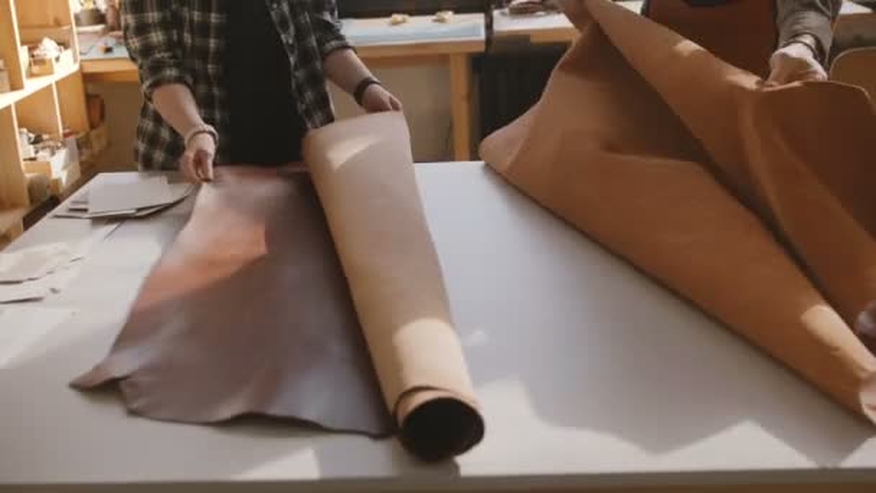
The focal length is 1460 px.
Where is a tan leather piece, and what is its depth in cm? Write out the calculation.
Position in the image: (396, 280)
Endpoints: (347, 121), (448, 456)
Size in pixels = sqrt((448 - 347)**2 + (456 - 121)**2) = 350 px
True size ~ 70.0 cm
Depth = focal length * true size / size in pixels = 1460 * 70.0 / 350 = 292.0 cm
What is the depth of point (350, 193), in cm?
323.0
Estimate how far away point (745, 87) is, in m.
3.14
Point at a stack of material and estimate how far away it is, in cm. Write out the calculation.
Position in the image: (127, 199)
Endpoints: (55, 212), (193, 189)
Size in pixels = sqrt((193 - 55)**2 + (212 - 189)**2) = 140 px
True size ~ 34.9 cm
Depth = focal length * true size / size in pixels = 1460 * 34.9 / 140 = 364.0 cm
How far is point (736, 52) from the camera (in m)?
3.82
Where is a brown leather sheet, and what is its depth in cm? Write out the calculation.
Position in the image: (304, 306)
Endpoints: (128, 317), (445, 300)
Size in pixels = sqrt((445 - 128)**2 + (317 - 300)**2) = 317 px
True size ~ 62.9 cm
Depth = focal length * true size / size in pixels = 1460 * 62.9 / 317 = 289.7 cm
